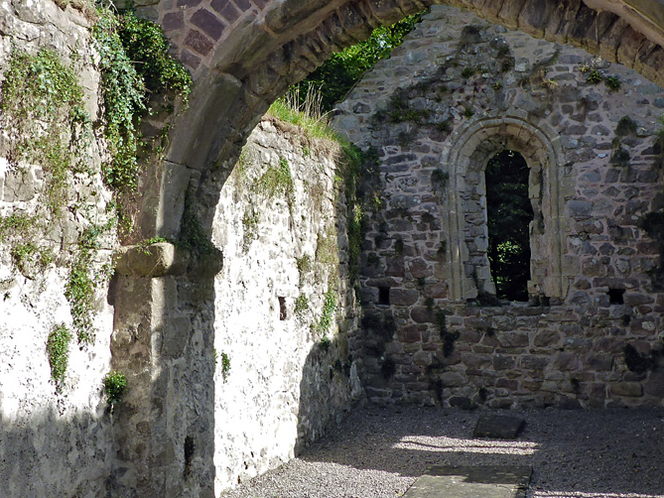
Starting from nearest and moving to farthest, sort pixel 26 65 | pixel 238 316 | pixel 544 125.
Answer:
pixel 26 65 → pixel 238 316 → pixel 544 125

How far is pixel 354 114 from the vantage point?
37.4 ft

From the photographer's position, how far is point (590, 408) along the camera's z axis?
1035cm

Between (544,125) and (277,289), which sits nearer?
(277,289)

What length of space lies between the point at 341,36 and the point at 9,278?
2.70m

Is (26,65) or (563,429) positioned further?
(563,429)

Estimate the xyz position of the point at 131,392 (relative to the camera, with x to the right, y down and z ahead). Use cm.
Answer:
(-126, 90, 525)

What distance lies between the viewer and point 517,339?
10.7m

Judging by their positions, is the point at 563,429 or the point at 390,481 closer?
the point at 390,481

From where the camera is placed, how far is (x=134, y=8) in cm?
548

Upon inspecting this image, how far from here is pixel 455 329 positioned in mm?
10884

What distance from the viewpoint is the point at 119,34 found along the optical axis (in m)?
5.33

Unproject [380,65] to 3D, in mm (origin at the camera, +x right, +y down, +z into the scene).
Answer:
(683, -2572, 11447)

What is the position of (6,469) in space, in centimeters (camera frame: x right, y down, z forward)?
(-168, 113, 431)

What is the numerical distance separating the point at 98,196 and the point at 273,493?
3281 millimetres

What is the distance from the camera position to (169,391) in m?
5.36

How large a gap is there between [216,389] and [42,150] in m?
2.85

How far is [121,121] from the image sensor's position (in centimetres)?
519

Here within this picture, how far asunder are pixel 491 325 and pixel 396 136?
2.83 meters

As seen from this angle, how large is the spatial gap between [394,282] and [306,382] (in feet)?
8.76

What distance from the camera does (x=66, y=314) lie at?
15.8 feet

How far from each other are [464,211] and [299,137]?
2.99 metres

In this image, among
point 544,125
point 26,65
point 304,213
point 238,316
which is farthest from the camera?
point 544,125
